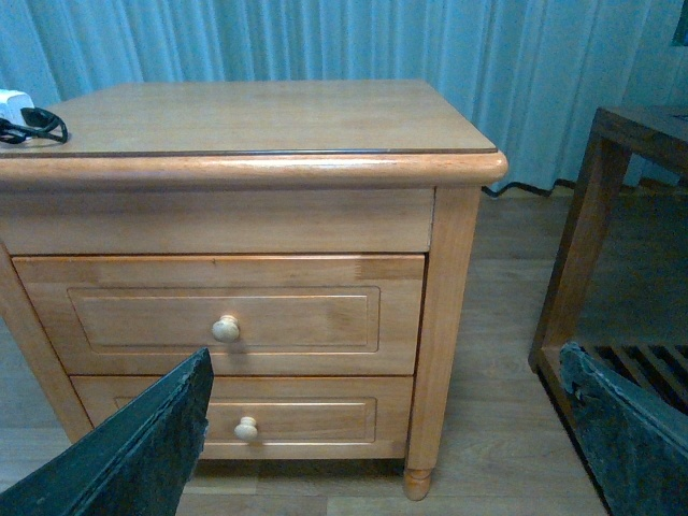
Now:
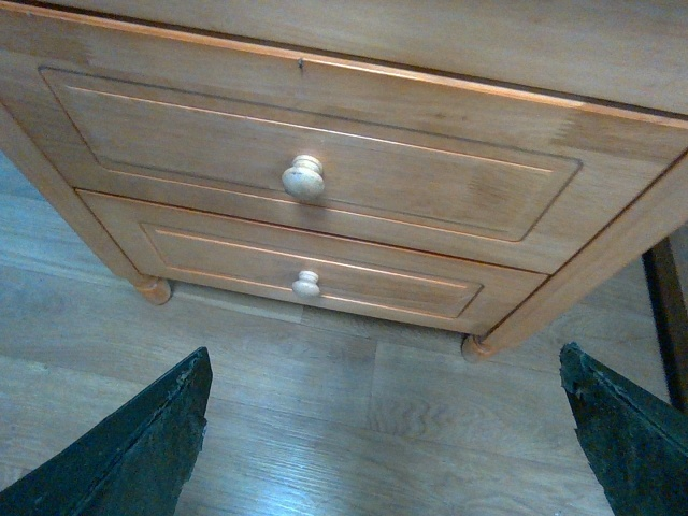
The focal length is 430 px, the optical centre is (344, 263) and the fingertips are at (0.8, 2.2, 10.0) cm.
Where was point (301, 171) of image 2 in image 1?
[222, 322]
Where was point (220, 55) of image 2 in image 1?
[172, 264]
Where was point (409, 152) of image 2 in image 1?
[284, 300]
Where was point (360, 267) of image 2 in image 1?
[283, 403]
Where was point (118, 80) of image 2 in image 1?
[114, 288]
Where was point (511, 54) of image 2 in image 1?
[313, 239]
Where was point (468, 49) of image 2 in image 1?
[292, 240]
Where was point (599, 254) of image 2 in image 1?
[431, 349]
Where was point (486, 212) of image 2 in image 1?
[345, 332]
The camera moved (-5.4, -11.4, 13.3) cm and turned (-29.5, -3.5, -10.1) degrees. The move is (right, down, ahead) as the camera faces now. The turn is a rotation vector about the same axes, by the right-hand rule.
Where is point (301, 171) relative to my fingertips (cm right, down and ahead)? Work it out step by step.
Same point in image 1: (222, 322)
Lens distortion: small
Without the rotation = (222, 322) rotated by (29.5, 3.5, 10.1) degrees = (254, 72)
Parallax in y = 72 - 171 = -99 px
Pixels from centre = 72 - 263 = -191 px
Depth = (focal length × move down - pixels from centre × move ahead) / parallax = (430 × (-11.4) - (-191) × 13.3) / (-99) = (-4902 - (-2540.3)) / (-99) = -2361.7 / (-99) = 23.9 cm
Right of the camera = (x - centre x) × depth / focal length = (301 - 344) × 23.9 / 430 = -2.4 cm
Down from the camera = (y - centre y) × depth / focal length = (171 - 263) × 23.9 / 430 = -5.1 cm
Offset = (right, down, depth) - fingertips = (-2.4, -5.1, 23.9) - (0.8, 2.2, 10.0) = (-3.2, -7.3, 13.9) cm
Between the fingers? no
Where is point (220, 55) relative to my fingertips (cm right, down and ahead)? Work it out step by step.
Same point in image 1: (172, 264)
Lens distortion: small
Without the rotation = (172, 264) rotated by (29.5, 3.5, 10.1) degrees = (201, -10)
Parallax in y = -10 - 55 = -65 px
Pixels from centre = -10 - 263 = -273 px
Depth = (focal length × move down - pixels from centre × move ahead) / parallax = (430 × (-11.4) - (-273) × 13.3) / (-65) = (-4902 - (-3630.9)) / (-65) = -1271.1 / (-65) = 19.6 cm
Right of the camera = (x - centre x) × depth / focal length = (220 - 344) × 19.6 / 430 = -5.7 cm
Down from the camera = (y - centre y) × depth / focal length = (55 - 263) × 19.6 / 430 = -9.5 cm
Offset = (right, down, depth) - fingertips = (-5.7, -9.5, 19.6) - (0.8, 2.2, 10.0) = (-6.5, -11.7, 9.6) cm
Between the fingers? no
